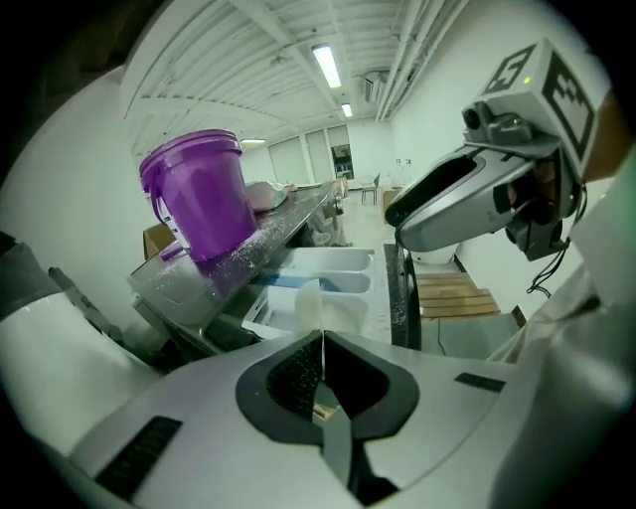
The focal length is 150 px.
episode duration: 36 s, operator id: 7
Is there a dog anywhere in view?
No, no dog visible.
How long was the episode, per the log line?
36 s
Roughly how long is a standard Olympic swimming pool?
An Olympic pool is 50 metres long.
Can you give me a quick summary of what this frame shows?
A fisheye view over a gripper in a long white room, with a purple bucket on a counter, a white divided tray or basin ahead, and another gripper-like device on the right.
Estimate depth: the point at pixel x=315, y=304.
0.13 m
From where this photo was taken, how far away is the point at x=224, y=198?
0.18 m
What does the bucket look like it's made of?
It looks like plastic.
